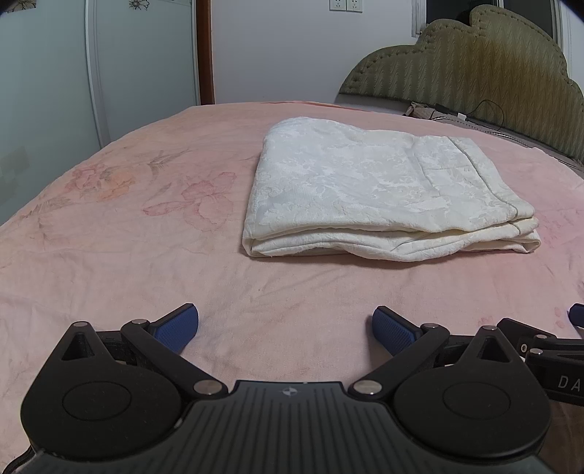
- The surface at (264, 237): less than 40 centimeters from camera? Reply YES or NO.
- YES.
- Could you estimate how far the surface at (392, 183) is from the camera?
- Approximately 23.4 centimeters.
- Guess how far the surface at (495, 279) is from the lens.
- Approximately 16.9 centimeters.
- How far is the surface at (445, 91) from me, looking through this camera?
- Approximately 110.6 centimeters.
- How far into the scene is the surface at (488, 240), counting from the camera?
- Approximately 17.9 centimeters.
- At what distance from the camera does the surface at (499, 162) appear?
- Approximately 41.7 centimeters.
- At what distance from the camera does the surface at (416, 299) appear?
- Approximately 15.8 centimeters.
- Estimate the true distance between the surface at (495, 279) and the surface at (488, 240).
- Approximately 3.3 centimeters.
